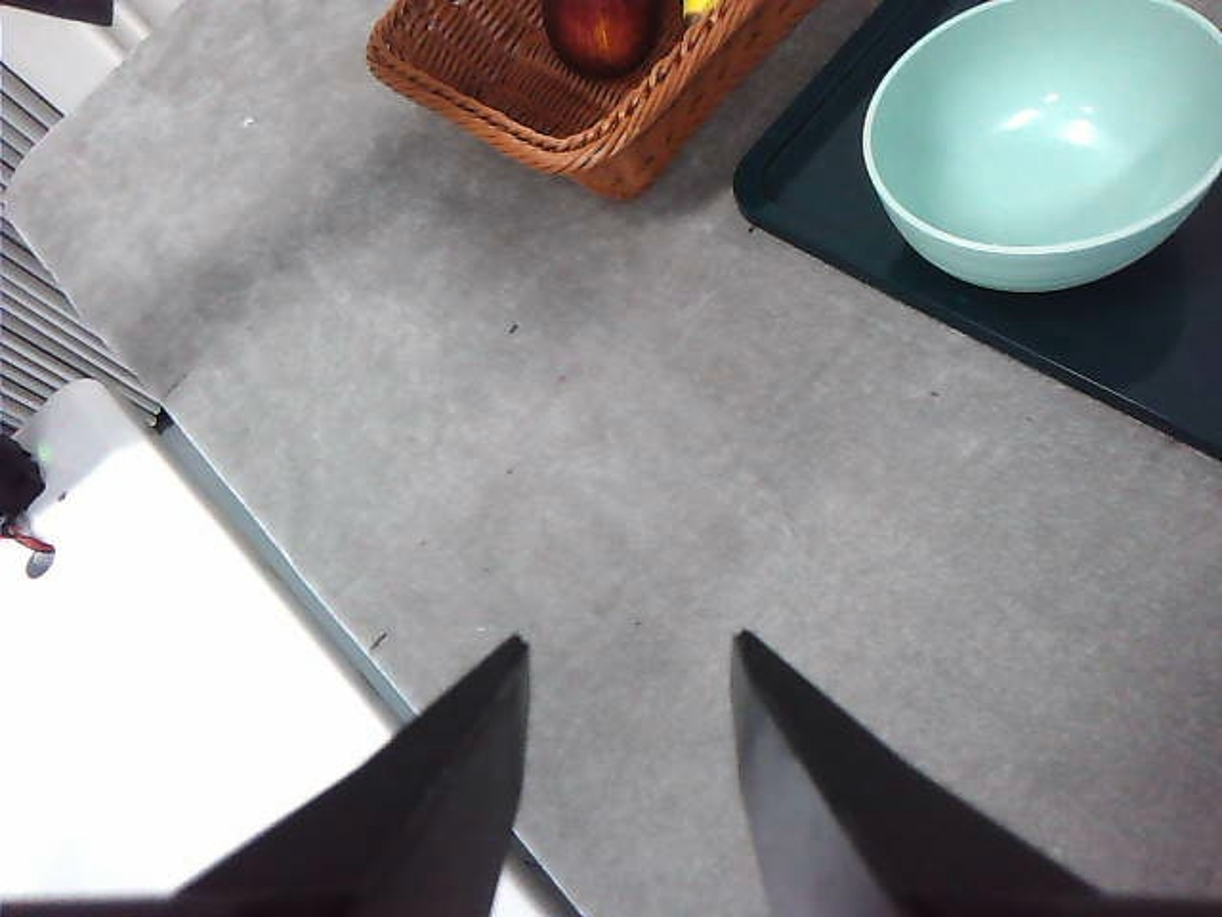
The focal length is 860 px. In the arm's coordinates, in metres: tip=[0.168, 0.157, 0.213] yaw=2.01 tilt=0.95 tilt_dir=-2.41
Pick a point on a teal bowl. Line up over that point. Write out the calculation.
Teal bowl: pixel (1041, 138)
Spot straight below the gripper: (846, 829)
Offset right in the picture: about 0.113 m
Offset up in the picture: about 0.257 m
Picture right, in the arm's axes = (cos(yaw), sin(yaw)) = (cos(2.01), sin(2.01)) = (-0.425, 0.905)
Picture up, in the arm's axes = (-sin(yaw), cos(yaw)) = (-0.905, -0.425)
Move = offset right * picture right + offset up * picture up = 0.113 * (-0.425, 0.905) + 0.257 * (-0.905, -0.425) = (-0.281, -0.007) m
Target = tip + move = (0.168, 0.157) + (-0.281, -0.007) = (-0.113, 0.150) m
Distance to move = sqrt((-0.281)^2 + (-0.007)^2) = 0.281 m
Lined up already (within 0.02 m)? 0.281 >= 0.02, so no
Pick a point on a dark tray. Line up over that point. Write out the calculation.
Dark tray: pixel (1131, 339)
Spot straight below the gripper: (846, 829)
Offset right in the picture: about 0.122 m
Offset up in the picture: about 0.158 m
Picture right, in the arm's axes = (cos(yaw), sin(yaw)) = (cos(2.01), sin(2.01)) = (-0.425, 0.905)
Picture up, in the arm's axes = (-sin(yaw), cos(yaw)) = (-0.905, -0.425)
Move = offset right * picture right + offset up * picture up = 0.122 * (-0.425, 0.905) + 0.158 * (-0.905, -0.425) = (-0.195, 0.043) m
Target = tip + move = (0.168, 0.157) + (-0.195, 0.043) = (-0.027, 0.200) m
Distance to move = sqrt((-0.195)^2 + 0.043^2) = 0.200 m
Lined up already (within 0.02 m)? 0.200 >= 0.02, so no
